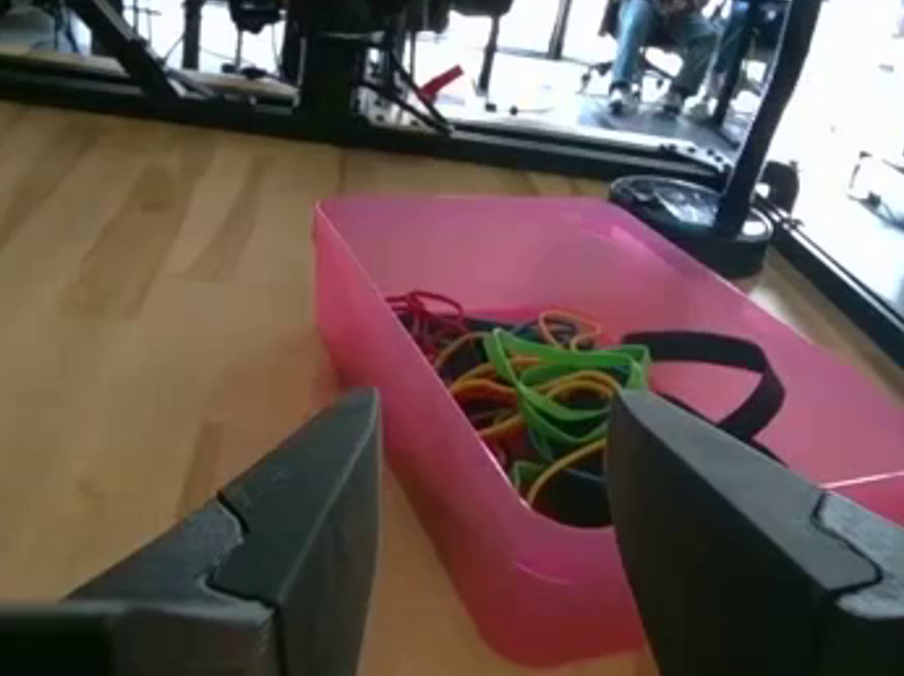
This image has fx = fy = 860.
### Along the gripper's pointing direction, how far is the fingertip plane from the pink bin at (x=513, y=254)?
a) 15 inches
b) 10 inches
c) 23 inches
a

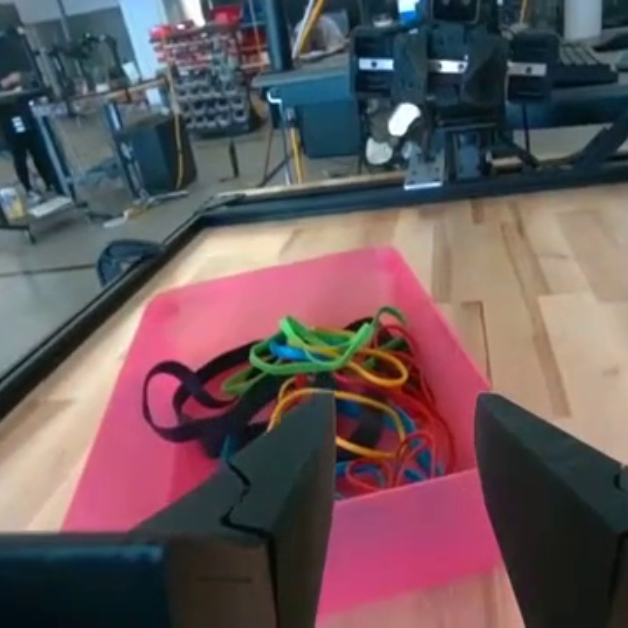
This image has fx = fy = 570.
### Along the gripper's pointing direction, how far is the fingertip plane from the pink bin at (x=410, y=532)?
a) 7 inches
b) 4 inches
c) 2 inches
b

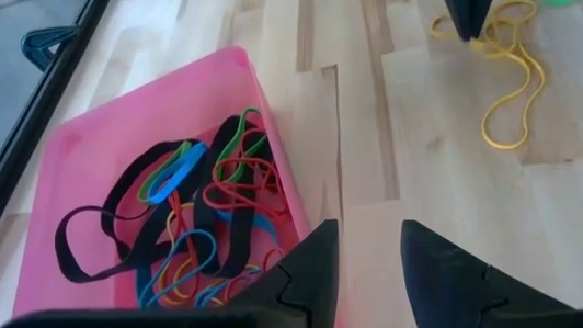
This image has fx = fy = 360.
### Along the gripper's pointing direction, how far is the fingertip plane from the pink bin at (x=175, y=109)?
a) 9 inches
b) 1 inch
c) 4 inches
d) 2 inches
a

